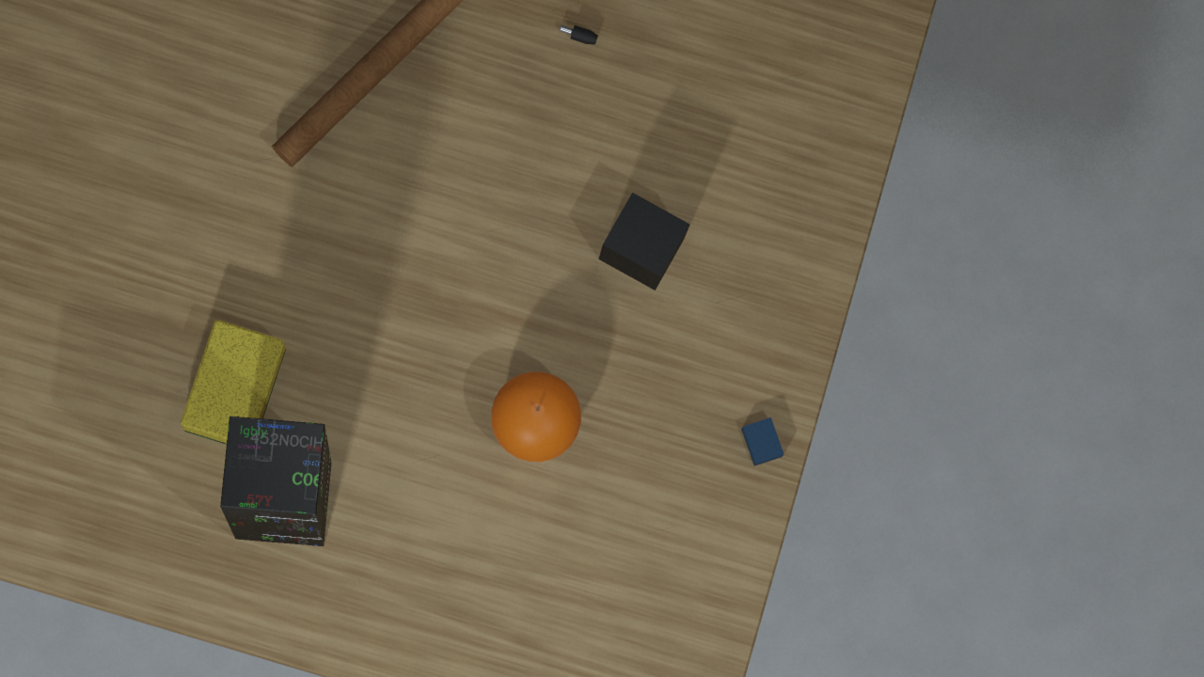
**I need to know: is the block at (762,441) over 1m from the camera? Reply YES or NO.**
YES

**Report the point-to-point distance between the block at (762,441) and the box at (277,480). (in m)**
Around 0.43m.

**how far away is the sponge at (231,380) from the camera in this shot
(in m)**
2.43m from the camera.

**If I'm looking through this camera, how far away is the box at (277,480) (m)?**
Estimated at 2.25m.

